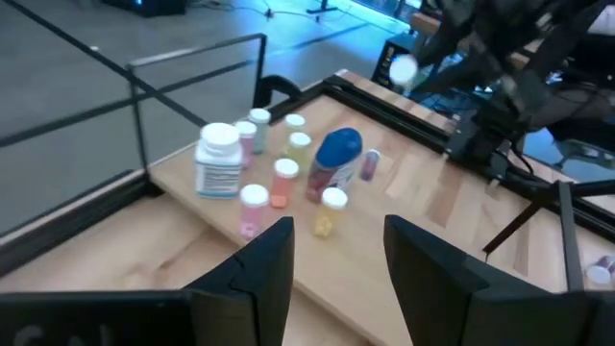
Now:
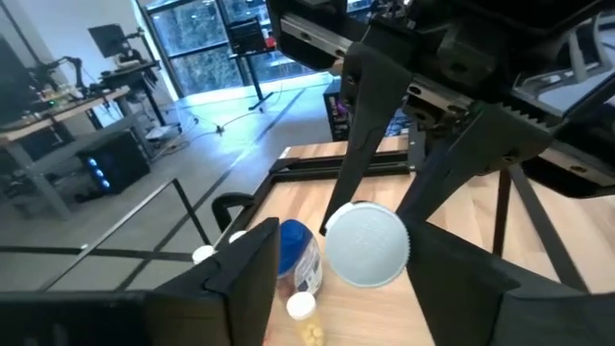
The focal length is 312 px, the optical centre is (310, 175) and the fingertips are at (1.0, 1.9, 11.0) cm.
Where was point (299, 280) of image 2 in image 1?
[334, 180]
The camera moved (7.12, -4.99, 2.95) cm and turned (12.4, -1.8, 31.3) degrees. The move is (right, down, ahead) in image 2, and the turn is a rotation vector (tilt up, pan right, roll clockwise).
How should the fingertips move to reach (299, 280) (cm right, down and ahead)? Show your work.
Match in image 1: (334, 180)
Lens distortion: small
Without the rotation = (334, 180) rotated by (-12.4, 1.8, -31.3) degrees = (361, 229)
Shift in x = 361 - 299 = 62 px
Pixels from centre = 361 - 310 = 51 px
Depth = (focal length * move right - pixels from centre * move ahead) / shift = (312 * 7.12 - 51 * 2.95) / 62 = (2221.44 - 150.45) / 62 = 2070.99 / 62 = 33.4 cm
Right of the camera = (x - centre x) * depth / focal length = (299 - 310) * 33.4 / 312 = -1.2 cm
Down from the camera = (y - centre y) * depth / focal length = (280 - 175) * 33.4 / 312 = 11.2 cm
Offset = (right, down, depth) - fingertips = (-1.2, 11.2, 33.4) - (1.0, 1.9, 11.0) = (-2.2, 9.3, 22.4) cm
Between the fingers? no
